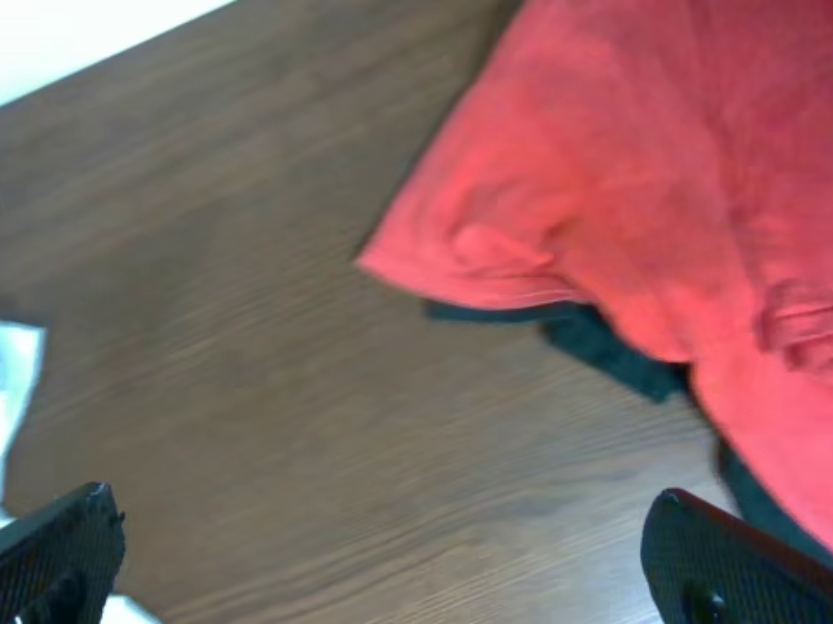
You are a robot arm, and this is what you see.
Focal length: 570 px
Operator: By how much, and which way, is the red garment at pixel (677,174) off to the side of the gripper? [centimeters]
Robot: 18.5 centimeters to the right
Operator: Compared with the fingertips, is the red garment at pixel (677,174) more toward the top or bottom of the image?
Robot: top
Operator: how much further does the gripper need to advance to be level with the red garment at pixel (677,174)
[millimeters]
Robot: 287 millimeters
